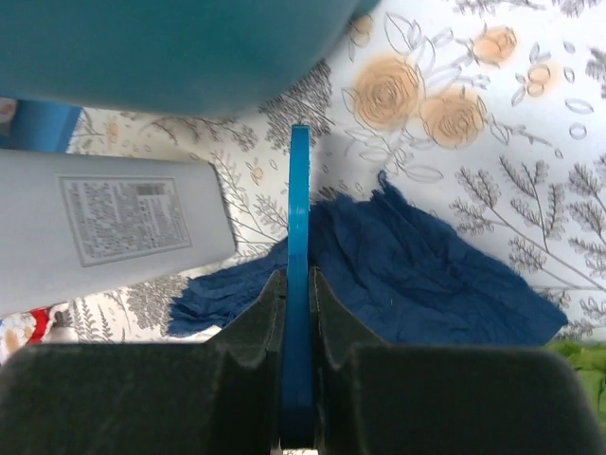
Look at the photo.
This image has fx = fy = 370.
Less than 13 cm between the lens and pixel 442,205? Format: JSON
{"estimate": false}
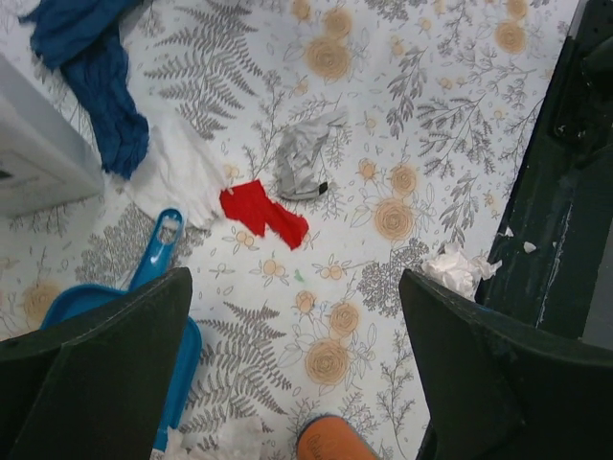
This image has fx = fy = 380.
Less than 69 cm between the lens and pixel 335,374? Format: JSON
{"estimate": true}
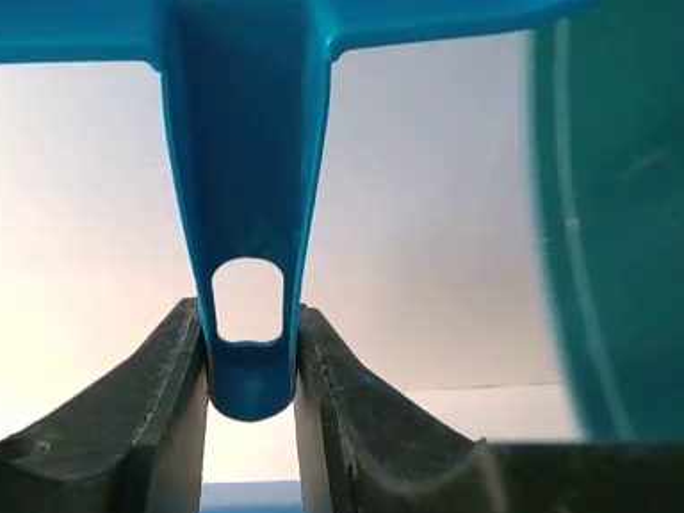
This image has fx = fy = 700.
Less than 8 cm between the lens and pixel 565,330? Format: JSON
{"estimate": false}
